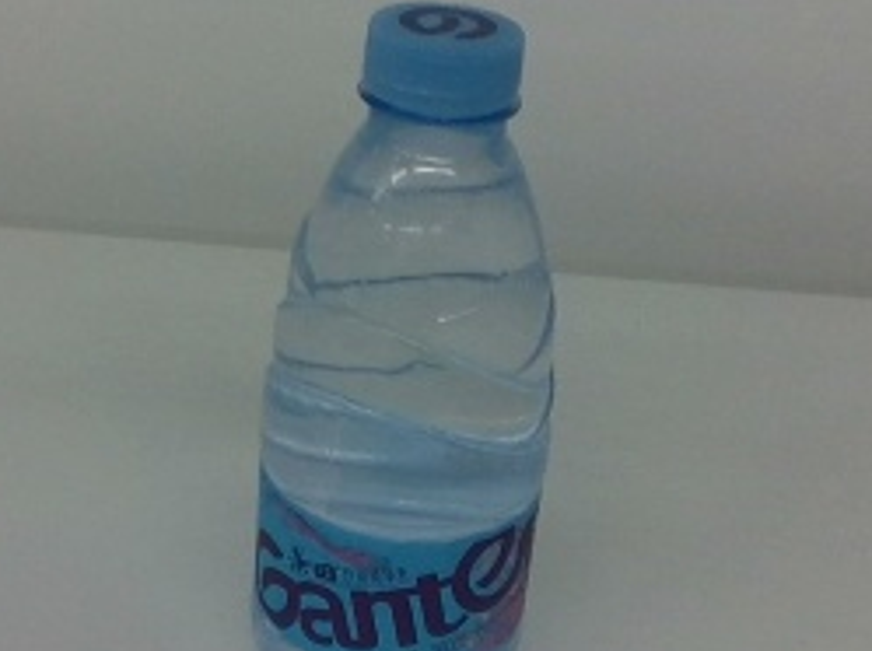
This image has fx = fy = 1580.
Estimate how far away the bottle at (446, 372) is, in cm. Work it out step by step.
Actual span ≈ 6.0 cm
Opposite edges: (276, 357), (551, 382)
Span in pixels = √((551 - 276)² + (382 - 357)²) = 276 px
Depth = focal length × actual span / span in pixels = 1580 × 6.0 / 276 = 34.3 cm
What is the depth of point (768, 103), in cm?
61.3
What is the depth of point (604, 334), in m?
0.579
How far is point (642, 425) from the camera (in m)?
0.521
